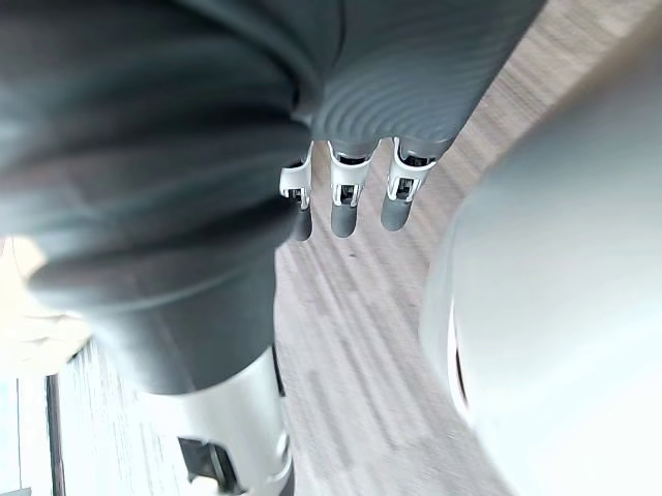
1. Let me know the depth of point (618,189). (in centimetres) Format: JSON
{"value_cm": 6.7}
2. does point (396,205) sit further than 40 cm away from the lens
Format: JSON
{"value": false}
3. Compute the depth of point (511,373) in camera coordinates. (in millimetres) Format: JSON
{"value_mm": 76}
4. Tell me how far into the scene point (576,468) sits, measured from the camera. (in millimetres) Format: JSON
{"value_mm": 65}
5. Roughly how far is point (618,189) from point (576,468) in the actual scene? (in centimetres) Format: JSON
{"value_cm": 6.0}
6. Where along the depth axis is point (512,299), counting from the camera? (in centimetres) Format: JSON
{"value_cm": 7.8}
